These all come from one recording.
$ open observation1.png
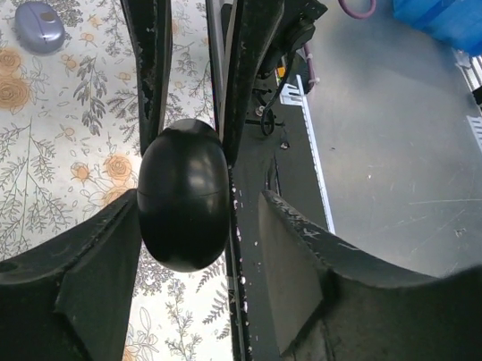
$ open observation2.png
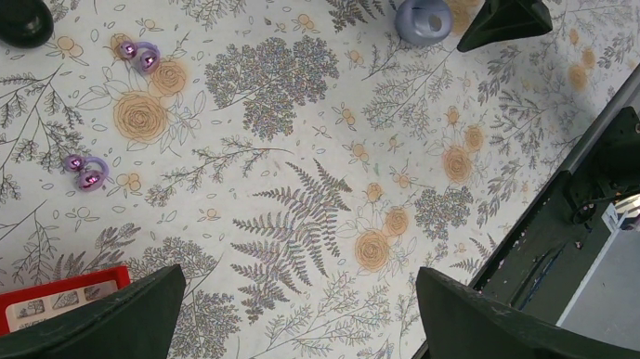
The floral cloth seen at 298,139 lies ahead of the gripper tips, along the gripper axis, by 21 cm.
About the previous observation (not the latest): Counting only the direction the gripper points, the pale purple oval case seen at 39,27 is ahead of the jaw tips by 29 cm.
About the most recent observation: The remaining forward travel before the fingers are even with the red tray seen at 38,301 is 6 cm.
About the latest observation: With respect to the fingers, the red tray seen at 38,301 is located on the left.
